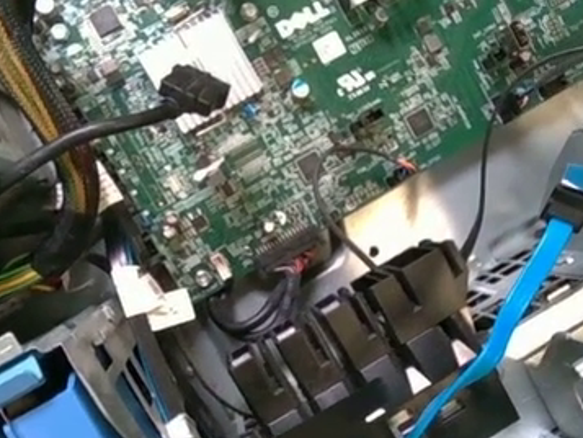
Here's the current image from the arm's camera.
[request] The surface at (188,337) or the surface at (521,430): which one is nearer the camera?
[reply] surface at (521,430)
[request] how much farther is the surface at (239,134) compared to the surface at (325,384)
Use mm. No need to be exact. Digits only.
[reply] 71
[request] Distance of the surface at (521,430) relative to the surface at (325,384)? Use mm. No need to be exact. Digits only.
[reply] 80
